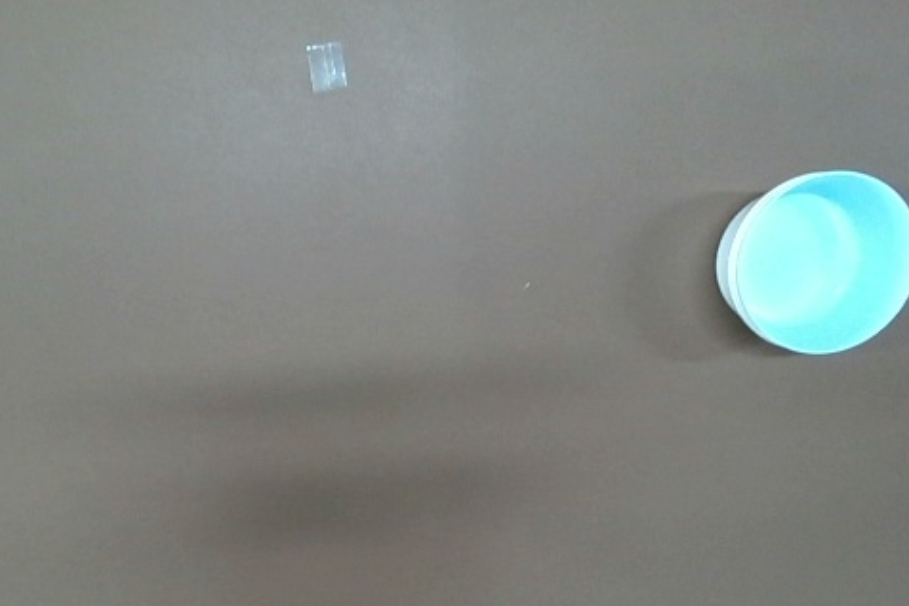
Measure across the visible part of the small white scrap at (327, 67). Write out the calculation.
Physical size ≈ 3.0 cm
Edges: (324, 44), (330, 89)
Apparent size = √((330 - 324)² + (89 - 44)²) = 45 px
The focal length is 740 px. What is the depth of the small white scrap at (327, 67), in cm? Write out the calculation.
Distance from the camera = focal length × physical size / apparent size = 740 × 3.0 / 45 = 49.3 cm
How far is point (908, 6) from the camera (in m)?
0.500
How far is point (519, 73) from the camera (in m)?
0.509
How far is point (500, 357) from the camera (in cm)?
55.4
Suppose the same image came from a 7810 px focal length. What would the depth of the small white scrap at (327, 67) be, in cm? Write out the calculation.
Distance from the camera = focal length × physical size / apparent size = 7810 × 3.0 / 45 = 520.7 cm
